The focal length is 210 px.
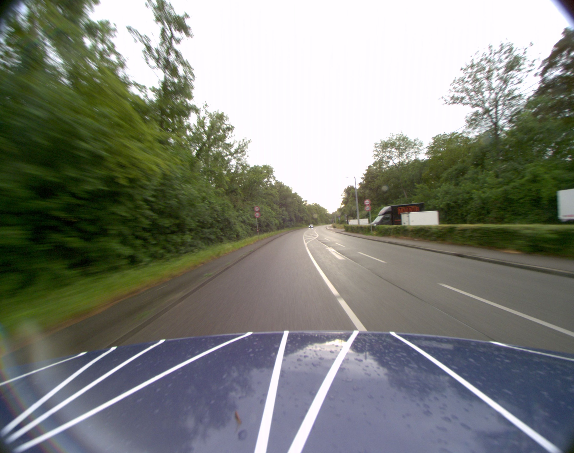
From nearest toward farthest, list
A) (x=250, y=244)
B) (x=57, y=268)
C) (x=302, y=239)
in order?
(x=57, y=268), (x=250, y=244), (x=302, y=239)

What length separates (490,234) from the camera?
8548mm

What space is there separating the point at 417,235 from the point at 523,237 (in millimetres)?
6569

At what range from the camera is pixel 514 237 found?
25.3ft

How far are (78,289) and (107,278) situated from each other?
148cm

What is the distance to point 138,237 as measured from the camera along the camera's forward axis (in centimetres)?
767

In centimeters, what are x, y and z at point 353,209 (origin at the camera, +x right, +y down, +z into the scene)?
(1885, -471, 5899)

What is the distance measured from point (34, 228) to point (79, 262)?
1725 mm

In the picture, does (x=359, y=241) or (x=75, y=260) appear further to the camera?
(x=359, y=241)

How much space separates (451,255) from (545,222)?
19026 millimetres

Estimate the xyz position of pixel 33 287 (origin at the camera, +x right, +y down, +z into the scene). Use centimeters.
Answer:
(-617, 150, 499)

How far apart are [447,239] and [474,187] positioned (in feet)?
60.5

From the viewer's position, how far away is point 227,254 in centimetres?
1173

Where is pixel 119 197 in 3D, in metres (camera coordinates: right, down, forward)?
(-5.08, -0.87, 6.26)

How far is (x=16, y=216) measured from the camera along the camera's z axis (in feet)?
14.1

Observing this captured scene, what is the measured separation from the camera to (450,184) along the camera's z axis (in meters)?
26.3

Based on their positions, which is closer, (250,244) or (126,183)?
(126,183)

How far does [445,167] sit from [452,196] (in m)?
10.8

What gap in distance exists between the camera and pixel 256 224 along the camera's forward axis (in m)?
26.6

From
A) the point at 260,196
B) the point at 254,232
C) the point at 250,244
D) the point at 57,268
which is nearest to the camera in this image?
the point at 57,268

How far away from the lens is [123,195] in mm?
5926

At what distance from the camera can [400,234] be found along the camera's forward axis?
16176mm
